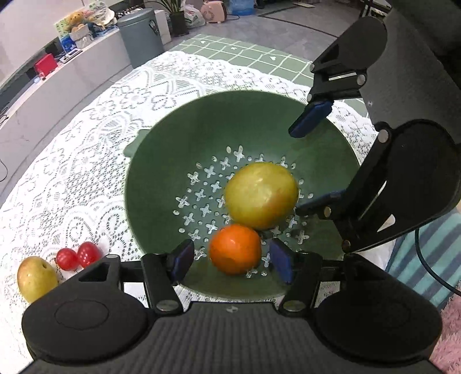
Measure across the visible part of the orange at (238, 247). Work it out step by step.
True size ≈ 4.2 cm
Edge pixels: (212, 261), (258, 237)
Apparent size = sqrt((258 - 212)^2 + (261 - 237)^2) = 52 px
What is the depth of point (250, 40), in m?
1.30
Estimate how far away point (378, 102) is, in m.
0.09
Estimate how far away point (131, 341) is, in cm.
4.2
